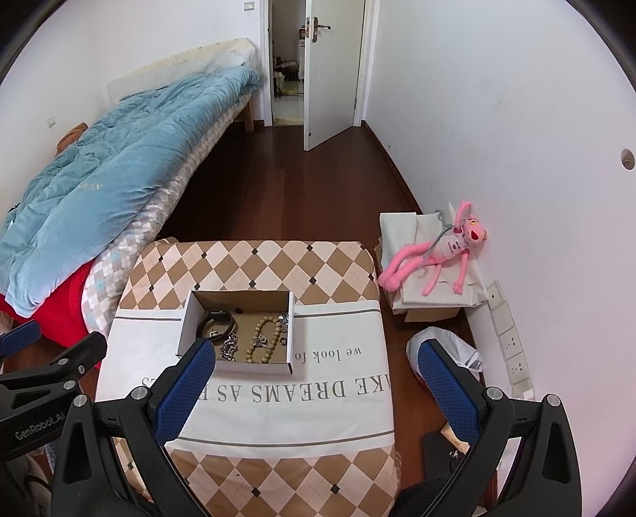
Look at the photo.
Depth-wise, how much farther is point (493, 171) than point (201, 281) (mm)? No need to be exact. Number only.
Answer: 131
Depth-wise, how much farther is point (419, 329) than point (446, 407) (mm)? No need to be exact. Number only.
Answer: 812
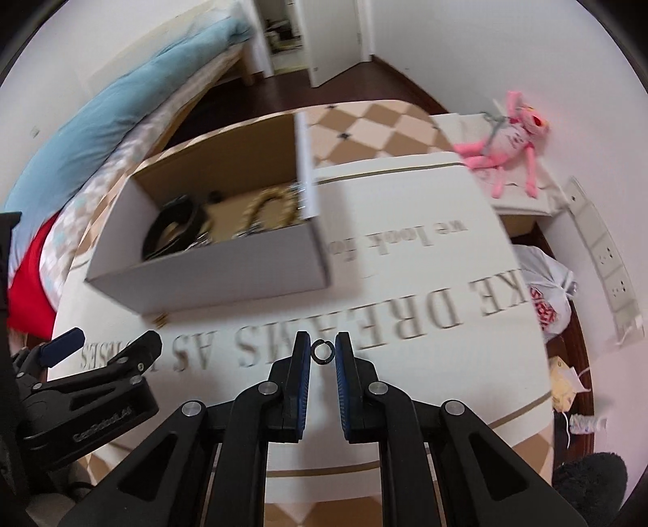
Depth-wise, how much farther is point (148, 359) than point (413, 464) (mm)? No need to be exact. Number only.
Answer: 75
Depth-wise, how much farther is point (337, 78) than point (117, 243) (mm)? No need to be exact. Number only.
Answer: 1242
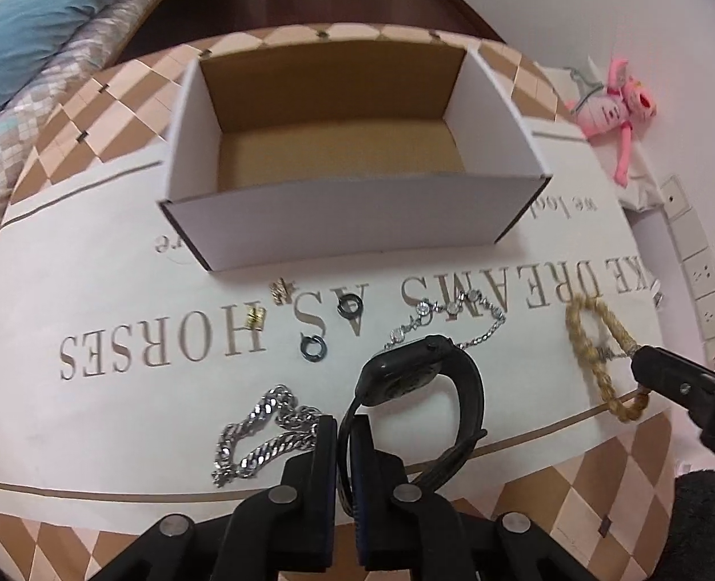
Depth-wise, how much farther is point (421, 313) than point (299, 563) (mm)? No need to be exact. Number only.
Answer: 131
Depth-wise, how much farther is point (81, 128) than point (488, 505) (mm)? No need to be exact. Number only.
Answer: 82
